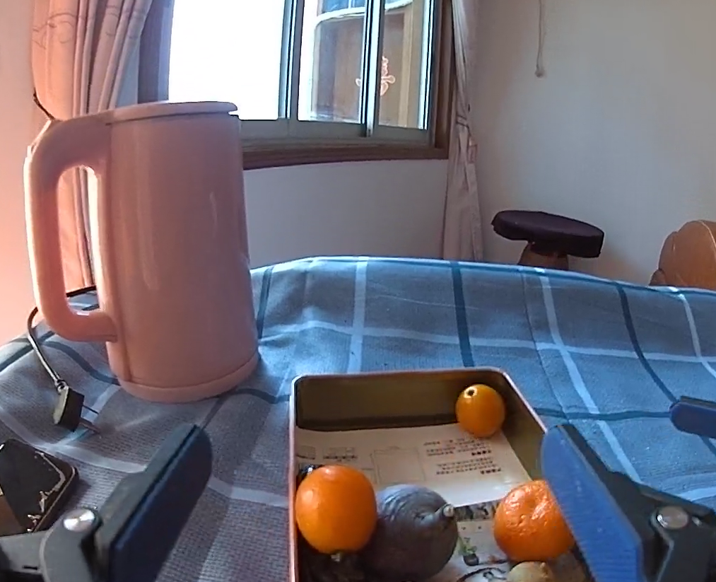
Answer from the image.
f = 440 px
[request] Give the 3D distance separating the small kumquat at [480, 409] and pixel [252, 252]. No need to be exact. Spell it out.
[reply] one hundred seventeen centimetres
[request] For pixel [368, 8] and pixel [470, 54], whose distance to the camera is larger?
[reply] pixel [470, 54]
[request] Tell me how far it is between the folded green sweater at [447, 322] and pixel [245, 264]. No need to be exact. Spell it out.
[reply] folded green sweater not found
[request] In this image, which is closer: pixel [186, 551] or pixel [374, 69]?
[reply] pixel [186, 551]
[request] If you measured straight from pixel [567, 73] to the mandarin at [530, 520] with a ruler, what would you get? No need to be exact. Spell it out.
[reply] two hundred sixty-six centimetres
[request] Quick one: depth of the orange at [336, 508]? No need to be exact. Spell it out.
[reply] sixteen centimetres
